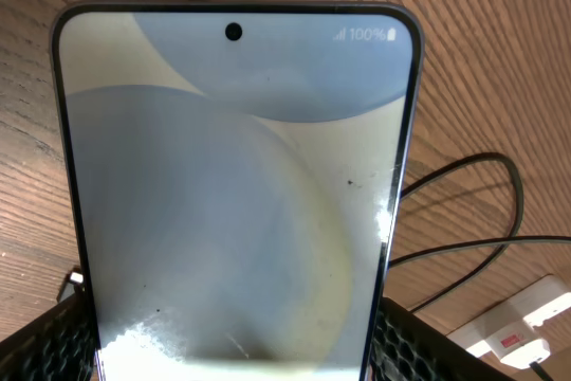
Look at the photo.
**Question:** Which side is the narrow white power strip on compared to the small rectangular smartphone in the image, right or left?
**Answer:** right

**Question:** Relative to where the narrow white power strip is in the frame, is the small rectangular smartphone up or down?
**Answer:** up

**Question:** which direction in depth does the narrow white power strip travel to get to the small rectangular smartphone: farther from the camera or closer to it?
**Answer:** closer

